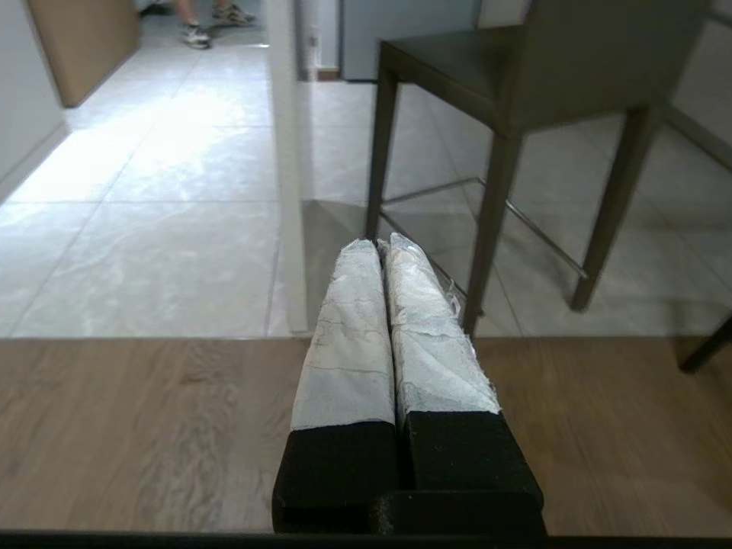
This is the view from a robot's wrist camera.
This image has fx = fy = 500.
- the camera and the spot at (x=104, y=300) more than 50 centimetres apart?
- Yes.
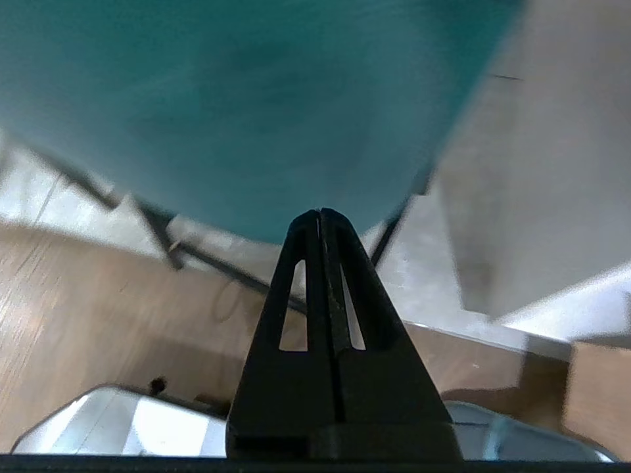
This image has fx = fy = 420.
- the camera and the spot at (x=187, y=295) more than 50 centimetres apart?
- Yes.
